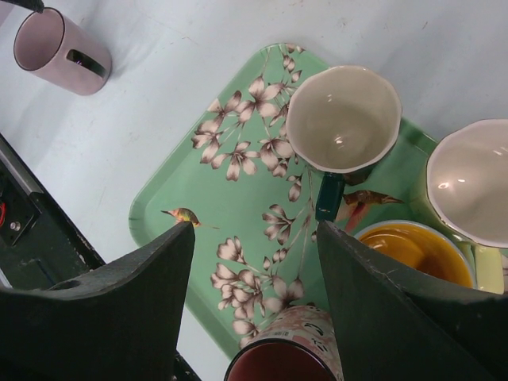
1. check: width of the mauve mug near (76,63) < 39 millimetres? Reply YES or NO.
NO
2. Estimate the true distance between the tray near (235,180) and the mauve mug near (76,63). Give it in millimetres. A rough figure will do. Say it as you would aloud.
Two hundred sixty-six millimetres
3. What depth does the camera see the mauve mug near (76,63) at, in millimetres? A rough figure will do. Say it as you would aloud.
Four hundred five millimetres
